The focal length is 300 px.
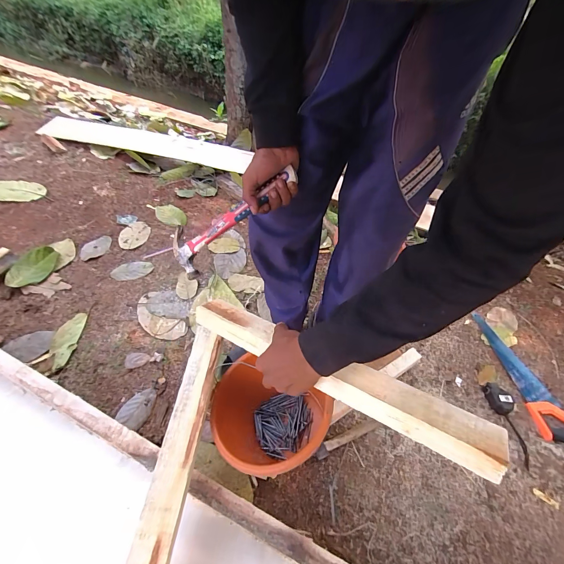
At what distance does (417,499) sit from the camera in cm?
69.0

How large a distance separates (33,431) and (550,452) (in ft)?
4.315

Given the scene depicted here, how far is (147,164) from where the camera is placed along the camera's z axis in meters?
1.629

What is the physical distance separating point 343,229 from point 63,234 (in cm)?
114.8

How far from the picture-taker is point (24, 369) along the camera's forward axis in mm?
707

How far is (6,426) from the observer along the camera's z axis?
2.315 feet

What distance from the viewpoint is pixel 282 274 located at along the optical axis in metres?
0.685

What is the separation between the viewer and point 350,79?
44.4 cm

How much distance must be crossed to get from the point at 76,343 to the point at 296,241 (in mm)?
712

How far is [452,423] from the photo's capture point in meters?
0.366

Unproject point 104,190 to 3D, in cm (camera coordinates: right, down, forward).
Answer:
(-84.1, -43.3, 142.0)

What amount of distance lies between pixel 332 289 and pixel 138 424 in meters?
0.582

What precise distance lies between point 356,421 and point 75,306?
92.3cm

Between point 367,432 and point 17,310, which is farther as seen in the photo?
point 17,310

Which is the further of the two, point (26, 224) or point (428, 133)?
point (26, 224)

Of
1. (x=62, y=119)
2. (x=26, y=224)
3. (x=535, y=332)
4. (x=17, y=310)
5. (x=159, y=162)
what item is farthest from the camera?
(x=62, y=119)

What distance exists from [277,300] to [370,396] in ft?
1.316

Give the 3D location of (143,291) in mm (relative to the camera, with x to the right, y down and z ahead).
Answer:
(-474, 32, 1030)

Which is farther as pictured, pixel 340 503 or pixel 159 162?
pixel 159 162

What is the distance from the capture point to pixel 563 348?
1031 mm

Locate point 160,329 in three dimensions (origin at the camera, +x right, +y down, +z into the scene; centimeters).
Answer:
(-37.4, 14.7, 92.0)

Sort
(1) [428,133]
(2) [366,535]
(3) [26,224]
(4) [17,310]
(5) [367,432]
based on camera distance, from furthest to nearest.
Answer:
1. (3) [26,224]
2. (4) [17,310]
3. (5) [367,432]
4. (2) [366,535]
5. (1) [428,133]

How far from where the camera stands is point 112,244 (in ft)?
3.807
